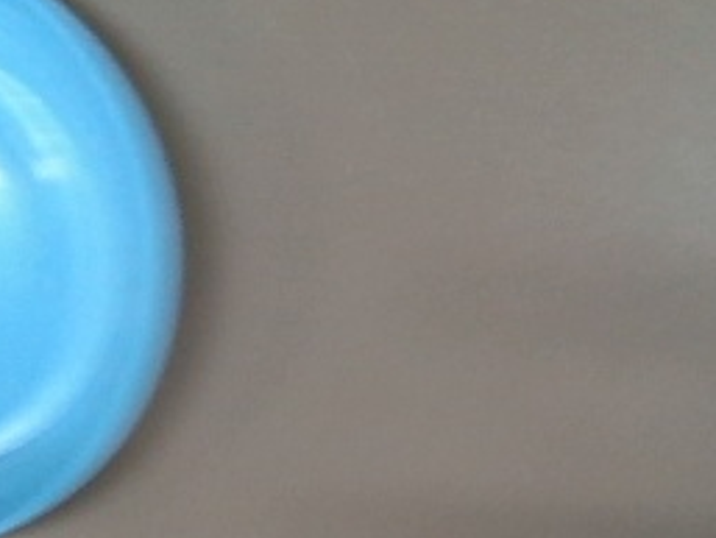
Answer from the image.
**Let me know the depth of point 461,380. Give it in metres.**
Maybe 0.365 metres.

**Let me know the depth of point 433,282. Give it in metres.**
Maybe 0.363 metres.

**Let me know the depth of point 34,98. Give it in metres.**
Maybe 0.344 metres.

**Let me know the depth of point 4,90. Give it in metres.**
Maybe 0.345 metres.

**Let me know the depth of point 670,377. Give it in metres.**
Maybe 0.365 metres.

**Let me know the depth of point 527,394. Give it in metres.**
Maybe 0.365 metres.

